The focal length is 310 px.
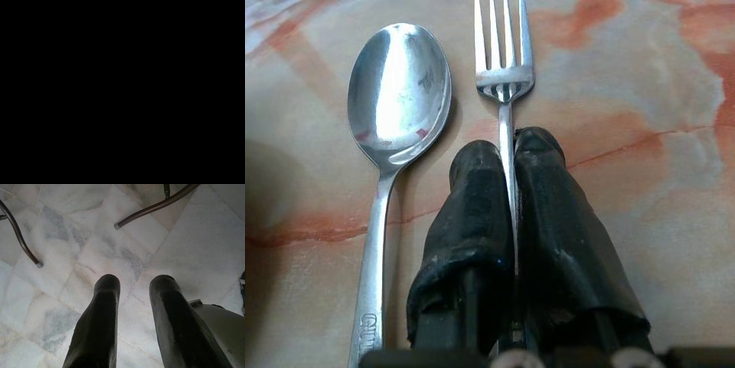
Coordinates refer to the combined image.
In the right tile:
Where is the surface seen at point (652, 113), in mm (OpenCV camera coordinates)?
(59, -24, 110)

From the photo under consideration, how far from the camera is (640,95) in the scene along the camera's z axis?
11.5 centimetres

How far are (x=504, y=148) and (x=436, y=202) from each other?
33mm

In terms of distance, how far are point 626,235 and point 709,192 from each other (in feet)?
0.095

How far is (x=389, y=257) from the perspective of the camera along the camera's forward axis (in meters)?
0.096

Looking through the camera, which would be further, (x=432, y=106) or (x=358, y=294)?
(x=432, y=106)

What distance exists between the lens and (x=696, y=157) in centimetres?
9.8

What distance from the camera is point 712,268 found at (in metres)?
0.082

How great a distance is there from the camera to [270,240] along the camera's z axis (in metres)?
0.108

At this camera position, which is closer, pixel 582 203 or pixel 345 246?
pixel 582 203

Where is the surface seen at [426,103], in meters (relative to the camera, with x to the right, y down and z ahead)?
(-0.022, -0.027, 0.110)

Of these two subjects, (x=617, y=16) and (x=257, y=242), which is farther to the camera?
(x=617, y=16)

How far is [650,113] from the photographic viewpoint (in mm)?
110

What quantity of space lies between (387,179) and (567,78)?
0.080 m

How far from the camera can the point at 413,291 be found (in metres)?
0.067

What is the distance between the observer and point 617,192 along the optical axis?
0.318 ft

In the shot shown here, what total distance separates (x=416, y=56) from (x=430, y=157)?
38mm

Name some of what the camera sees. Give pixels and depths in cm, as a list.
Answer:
- slim silver fork [505, 77]: 13.0 cm
- shiny metal spoon [399, 91]: 11.1 cm
